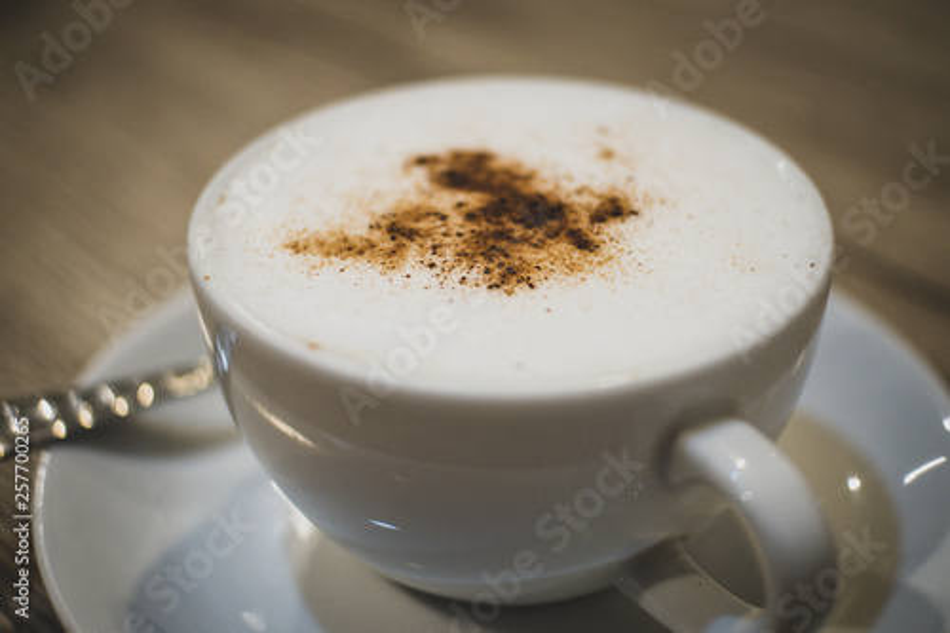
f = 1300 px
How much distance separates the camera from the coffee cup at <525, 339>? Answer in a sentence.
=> From where the picture was taken, the coffee cup at <525, 339> is about 0.189 m away.
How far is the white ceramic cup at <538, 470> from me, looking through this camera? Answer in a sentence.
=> From the lens, the white ceramic cup at <538, 470> is about 0.184 m away.
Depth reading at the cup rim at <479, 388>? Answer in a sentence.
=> As far as I can tell, the cup rim at <479, 388> is 0.179 m from the camera.
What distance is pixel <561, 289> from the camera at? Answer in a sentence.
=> Pixel <561, 289> lies at roughly 0.202 m from the camera.
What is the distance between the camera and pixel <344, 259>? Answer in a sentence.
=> Relative to the camera, pixel <344, 259> sits at a depth of 0.213 m.
